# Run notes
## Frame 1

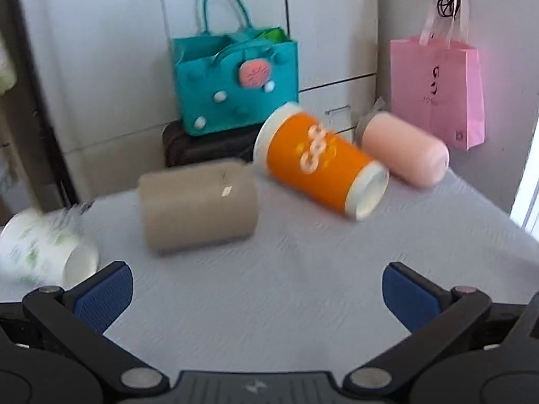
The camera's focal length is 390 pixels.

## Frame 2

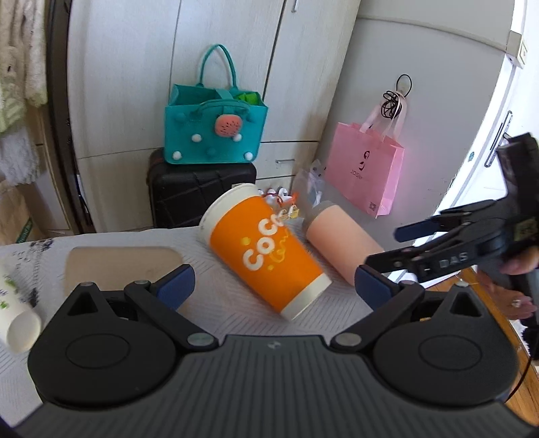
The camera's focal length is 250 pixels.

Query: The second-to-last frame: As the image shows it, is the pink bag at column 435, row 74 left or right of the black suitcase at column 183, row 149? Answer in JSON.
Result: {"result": "right"}
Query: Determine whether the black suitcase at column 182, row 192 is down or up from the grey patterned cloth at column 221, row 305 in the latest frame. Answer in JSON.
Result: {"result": "up"}
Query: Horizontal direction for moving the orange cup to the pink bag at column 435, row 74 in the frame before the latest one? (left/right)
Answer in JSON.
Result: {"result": "right"}
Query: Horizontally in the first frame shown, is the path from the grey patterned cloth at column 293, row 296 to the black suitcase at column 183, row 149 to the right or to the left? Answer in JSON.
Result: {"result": "left"}
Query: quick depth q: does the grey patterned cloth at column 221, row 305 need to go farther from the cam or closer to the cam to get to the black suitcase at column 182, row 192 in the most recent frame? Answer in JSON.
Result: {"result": "farther"}
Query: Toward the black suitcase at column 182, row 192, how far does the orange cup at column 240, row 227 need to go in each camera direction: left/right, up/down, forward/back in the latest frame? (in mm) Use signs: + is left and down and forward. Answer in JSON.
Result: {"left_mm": 240, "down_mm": -65, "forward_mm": 482}
